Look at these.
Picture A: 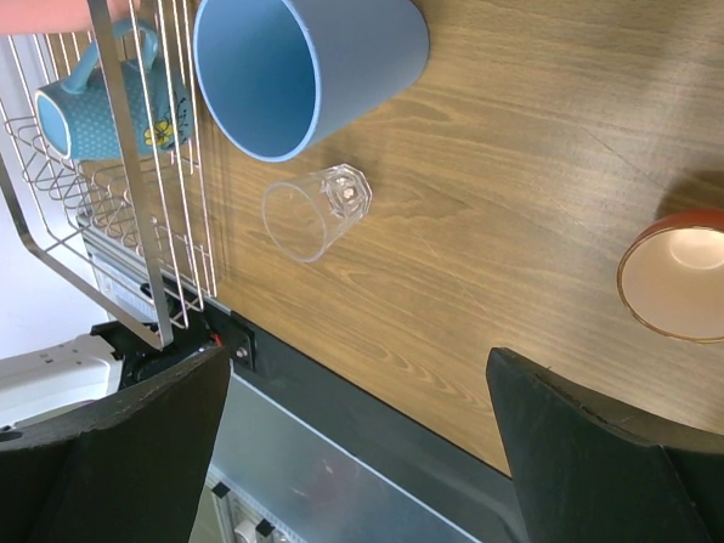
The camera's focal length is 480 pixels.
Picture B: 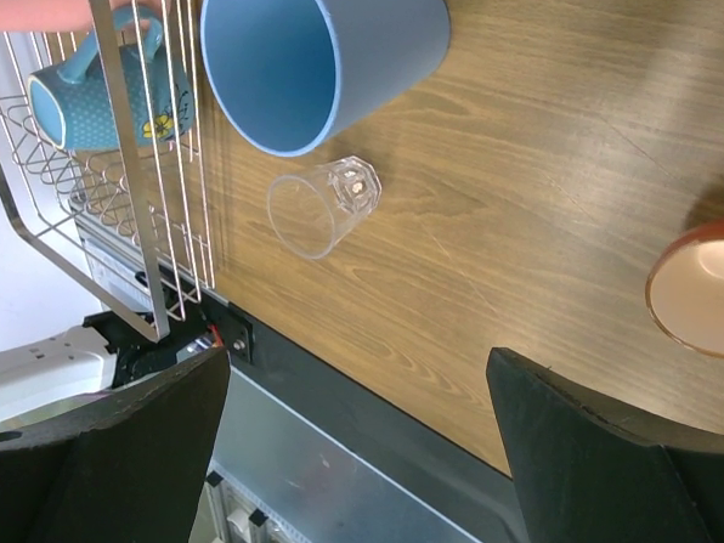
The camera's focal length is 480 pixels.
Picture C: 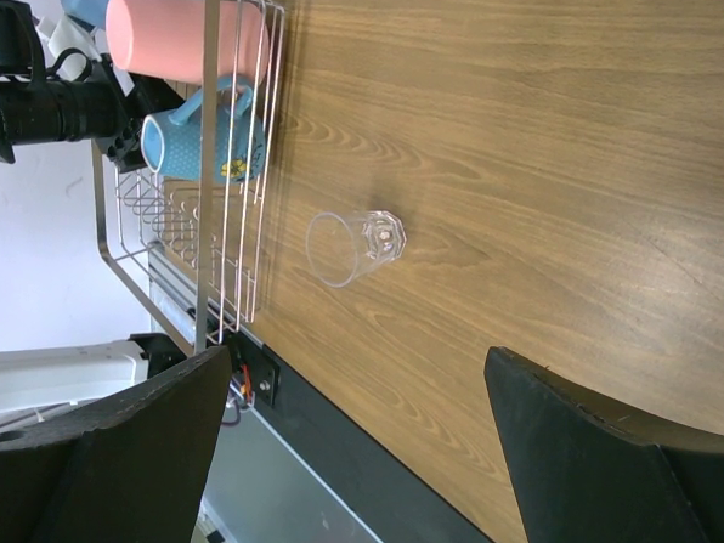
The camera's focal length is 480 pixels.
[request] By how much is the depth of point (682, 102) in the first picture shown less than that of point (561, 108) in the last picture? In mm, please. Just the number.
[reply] 70
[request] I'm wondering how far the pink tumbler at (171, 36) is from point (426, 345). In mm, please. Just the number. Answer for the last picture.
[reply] 354
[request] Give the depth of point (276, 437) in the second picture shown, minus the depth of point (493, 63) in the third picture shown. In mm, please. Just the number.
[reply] 362
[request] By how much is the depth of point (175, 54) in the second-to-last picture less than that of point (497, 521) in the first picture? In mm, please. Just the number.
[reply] 83
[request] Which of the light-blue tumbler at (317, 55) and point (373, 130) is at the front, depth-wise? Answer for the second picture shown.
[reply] light-blue tumbler at (317, 55)
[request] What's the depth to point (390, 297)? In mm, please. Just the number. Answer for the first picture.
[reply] 431
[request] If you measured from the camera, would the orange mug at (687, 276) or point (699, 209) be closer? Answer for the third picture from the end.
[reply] point (699, 209)
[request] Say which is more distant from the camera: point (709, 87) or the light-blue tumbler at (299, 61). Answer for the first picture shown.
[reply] light-blue tumbler at (299, 61)
